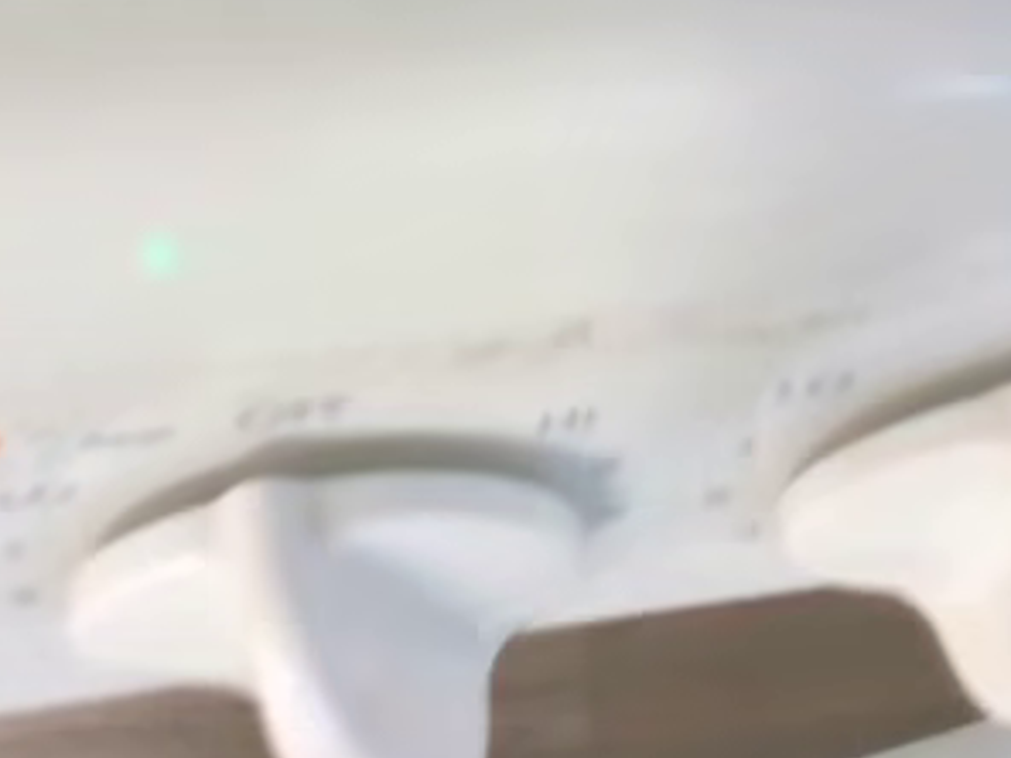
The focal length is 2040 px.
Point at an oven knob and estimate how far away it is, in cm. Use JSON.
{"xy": [356, 599], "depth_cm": 17.9}
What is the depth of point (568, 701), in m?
1.08
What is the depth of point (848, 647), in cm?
109.0
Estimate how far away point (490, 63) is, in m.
0.14
